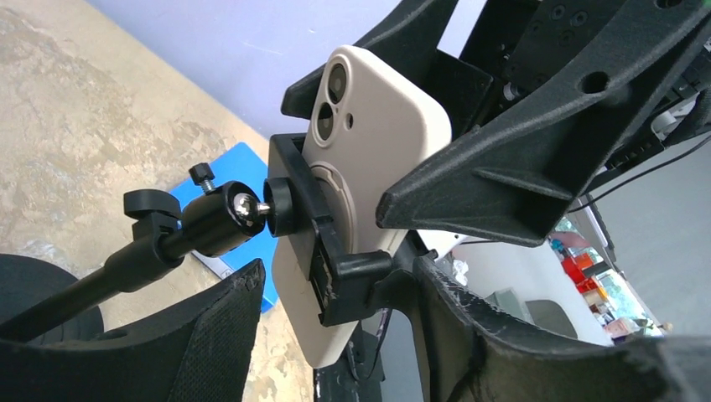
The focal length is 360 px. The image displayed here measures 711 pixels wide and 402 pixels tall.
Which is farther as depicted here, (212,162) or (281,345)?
(212,162)

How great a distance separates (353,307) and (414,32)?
13.3 cm

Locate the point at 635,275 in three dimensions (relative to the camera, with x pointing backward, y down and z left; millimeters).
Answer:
(-2406, 477, -1852)

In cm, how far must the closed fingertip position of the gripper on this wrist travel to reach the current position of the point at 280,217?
3.5

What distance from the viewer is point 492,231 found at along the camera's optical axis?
0.451 feet

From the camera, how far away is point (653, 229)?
2395 mm

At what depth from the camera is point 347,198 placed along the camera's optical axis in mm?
146

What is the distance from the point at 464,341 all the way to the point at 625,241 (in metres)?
2.991

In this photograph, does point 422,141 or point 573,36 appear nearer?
point 422,141

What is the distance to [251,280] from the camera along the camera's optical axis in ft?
0.414

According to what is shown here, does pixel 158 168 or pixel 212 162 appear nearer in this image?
pixel 158 168

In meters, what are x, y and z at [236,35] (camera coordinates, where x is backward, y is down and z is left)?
(-0.548, -0.259, 0.191)

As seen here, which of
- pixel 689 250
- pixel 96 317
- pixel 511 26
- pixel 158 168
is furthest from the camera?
pixel 689 250

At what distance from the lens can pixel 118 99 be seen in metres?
0.404

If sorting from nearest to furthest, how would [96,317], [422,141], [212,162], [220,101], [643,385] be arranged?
[643,385]
[422,141]
[96,317]
[212,162]
[220,101]

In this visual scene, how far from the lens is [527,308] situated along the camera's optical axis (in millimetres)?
2329

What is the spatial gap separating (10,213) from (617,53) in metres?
0.376

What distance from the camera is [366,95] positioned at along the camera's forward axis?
0.438 ft

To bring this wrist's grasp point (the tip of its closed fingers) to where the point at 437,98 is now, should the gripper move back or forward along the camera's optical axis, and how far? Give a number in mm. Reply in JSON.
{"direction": "forward", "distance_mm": 44}

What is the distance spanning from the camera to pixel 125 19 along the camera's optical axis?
20.10 inches

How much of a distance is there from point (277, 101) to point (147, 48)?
8.09 inches

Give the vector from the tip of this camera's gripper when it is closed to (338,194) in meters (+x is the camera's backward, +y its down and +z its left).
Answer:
(-0.002, -0.029, 0.002)

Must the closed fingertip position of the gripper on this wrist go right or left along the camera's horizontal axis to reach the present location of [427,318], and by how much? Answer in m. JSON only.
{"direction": "right", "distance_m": 0.030}

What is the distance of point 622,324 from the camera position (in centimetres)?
226.8

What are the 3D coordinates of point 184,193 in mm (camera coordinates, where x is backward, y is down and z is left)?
(-382, -11, 188)

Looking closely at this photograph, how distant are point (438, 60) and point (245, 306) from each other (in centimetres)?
15.4

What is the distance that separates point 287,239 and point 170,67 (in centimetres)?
46.0
